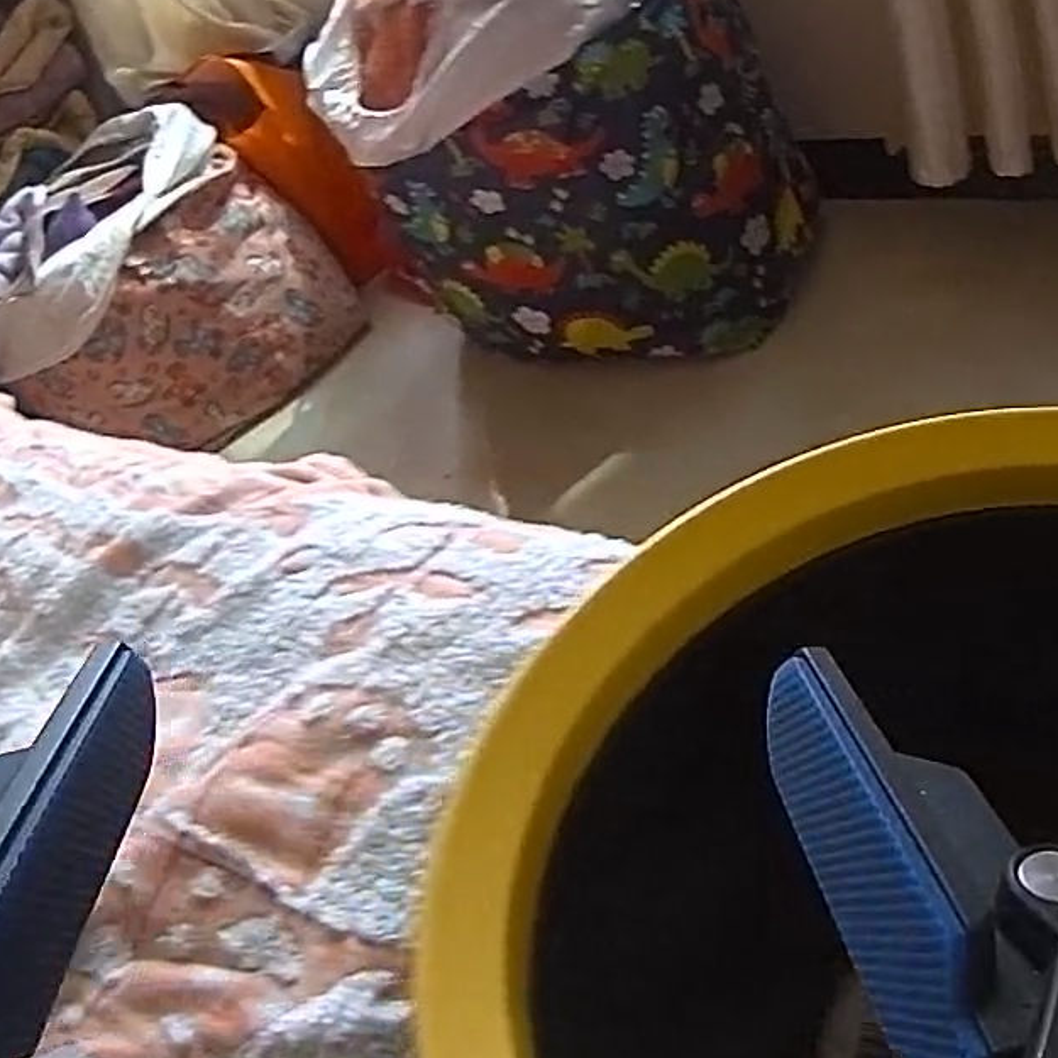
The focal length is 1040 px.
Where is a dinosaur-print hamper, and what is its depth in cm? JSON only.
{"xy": [633, 202], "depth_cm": 112.3}
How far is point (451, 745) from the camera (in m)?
0.291
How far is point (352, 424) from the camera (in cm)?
143.5
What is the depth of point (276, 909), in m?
0.257
